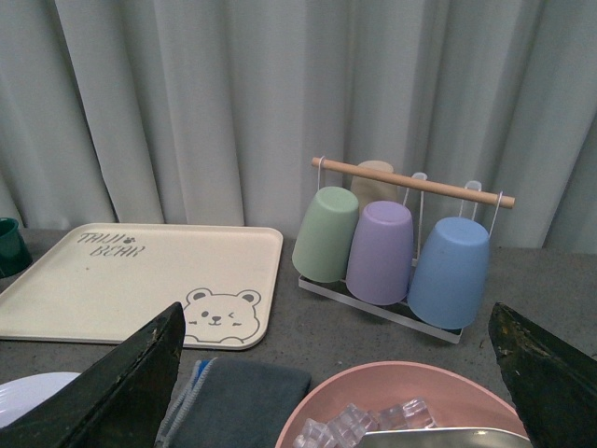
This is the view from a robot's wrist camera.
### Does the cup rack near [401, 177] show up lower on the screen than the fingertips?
no

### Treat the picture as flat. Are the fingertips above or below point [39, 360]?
above

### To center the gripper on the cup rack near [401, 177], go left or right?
right

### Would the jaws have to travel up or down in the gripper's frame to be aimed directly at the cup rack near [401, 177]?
down

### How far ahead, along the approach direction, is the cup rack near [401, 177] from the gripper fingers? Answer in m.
0.361

